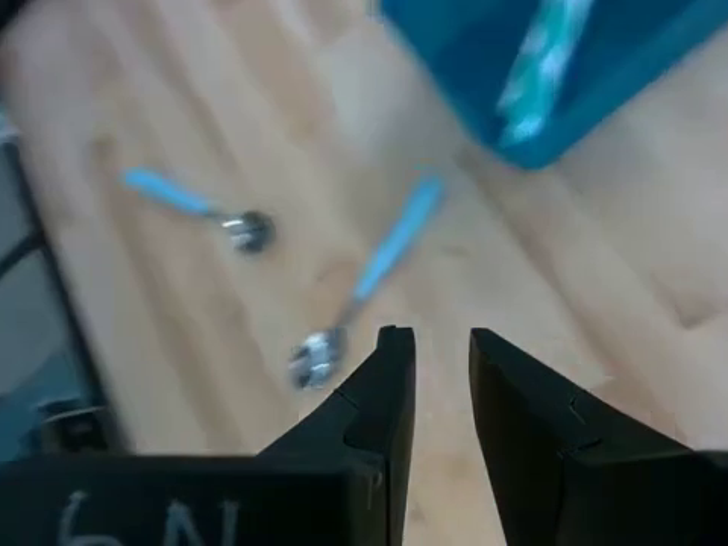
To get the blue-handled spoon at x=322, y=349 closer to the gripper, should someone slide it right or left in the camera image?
Right.
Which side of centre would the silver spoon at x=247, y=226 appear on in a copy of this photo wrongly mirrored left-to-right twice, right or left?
Left.
